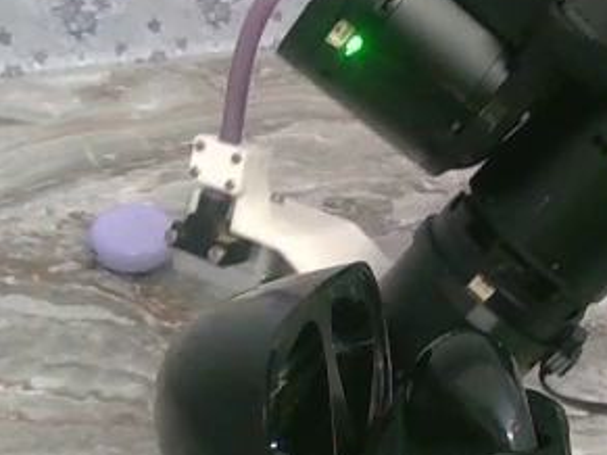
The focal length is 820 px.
Let me know whether the spot at pixel <493, 272> is farther from the camera than 400mm. Reply YES or NO.
Answer:
NO
Let me know whether the spot at pixel <96, 59> is farther from the camera than 1700mm. Reply YES or NO.
Answer:
NO
Let me know whether the spot at pixel <309, 140> is farther from the camera than 1000mm. Reply YES or NO.
Answer:
NO
Let me know whether the spot at pixel <236, 422> is farther from the camera than 50mm. Reply YES or NO.
Answer:
YES
